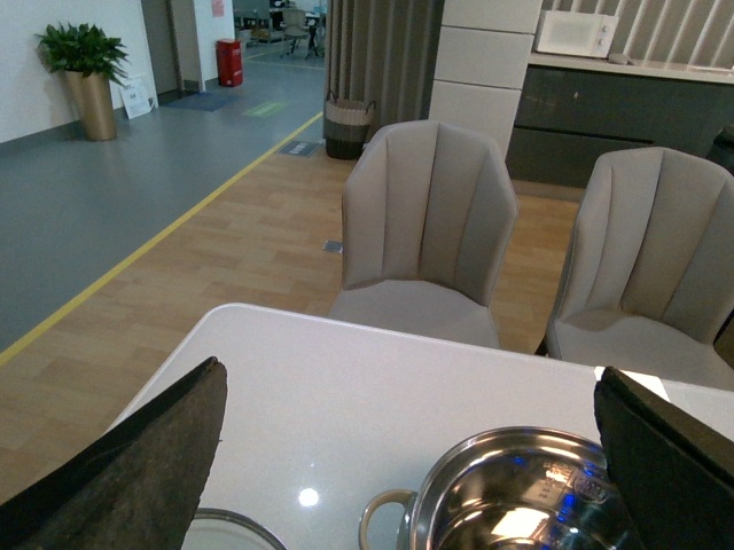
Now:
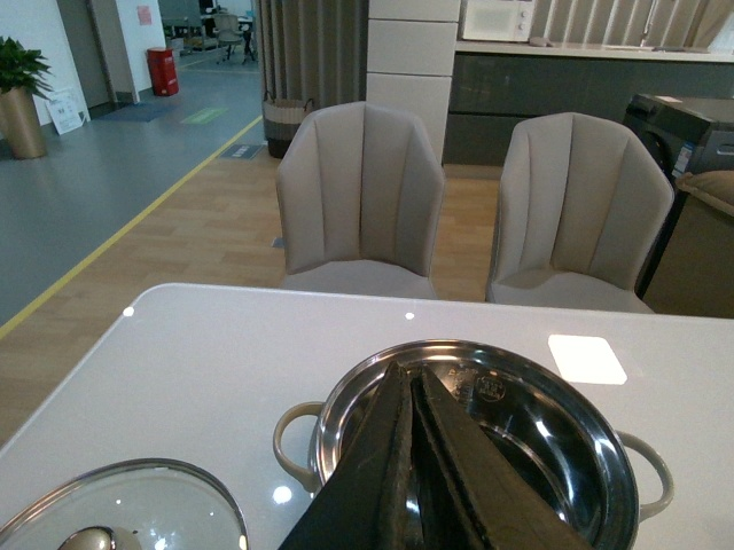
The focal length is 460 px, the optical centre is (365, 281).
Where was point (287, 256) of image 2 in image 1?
[344, 270]
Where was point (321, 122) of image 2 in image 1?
[393, 138]
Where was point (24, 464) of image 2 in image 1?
hidden
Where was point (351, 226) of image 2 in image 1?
[412, 245]
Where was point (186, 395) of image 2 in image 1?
[251, 436]
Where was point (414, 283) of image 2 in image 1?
[473, 312]
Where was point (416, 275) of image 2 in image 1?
[475, 303]
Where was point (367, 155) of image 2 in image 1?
[437, 175]
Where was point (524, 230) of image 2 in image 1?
[596, 269]
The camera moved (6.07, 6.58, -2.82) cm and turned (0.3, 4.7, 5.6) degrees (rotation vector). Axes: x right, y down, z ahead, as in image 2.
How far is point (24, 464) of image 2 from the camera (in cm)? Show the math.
Same point in image 1: hidden, so can't triangulate
Depth by eye ≈ 48.8 cm
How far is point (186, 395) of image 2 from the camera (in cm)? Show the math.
Same point in image 1: (251, 436)
Lens distortion: small
Corrected for the turn = (251, 436) rotated by (-0.3, -4.7, -5.6) degrees = (226, 455)
Parallax in y = 455 - 395 = 60 px
Pixels from centre = 455 - 281 = 174 px
Depth = (focal length · move down - pixels from centre · move ahead) / parallax = (460 · 6.58 - 174 · (-2.82)) / 60 = (3026.8 - (-490.68)) / 60 = 3517.48 / 60 = 58.6 cm
